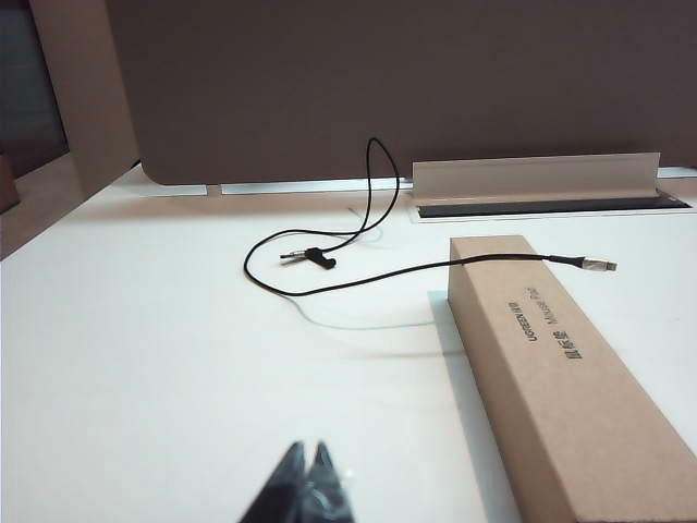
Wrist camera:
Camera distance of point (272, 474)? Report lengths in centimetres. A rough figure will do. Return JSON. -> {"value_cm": 30}
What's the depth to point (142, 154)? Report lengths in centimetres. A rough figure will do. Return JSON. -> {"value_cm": 78}
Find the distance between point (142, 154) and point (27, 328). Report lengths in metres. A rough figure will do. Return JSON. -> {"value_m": 0.39}
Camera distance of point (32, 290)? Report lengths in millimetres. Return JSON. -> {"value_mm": 539}
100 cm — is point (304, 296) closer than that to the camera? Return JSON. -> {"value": true}
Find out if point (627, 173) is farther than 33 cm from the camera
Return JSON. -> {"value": true}
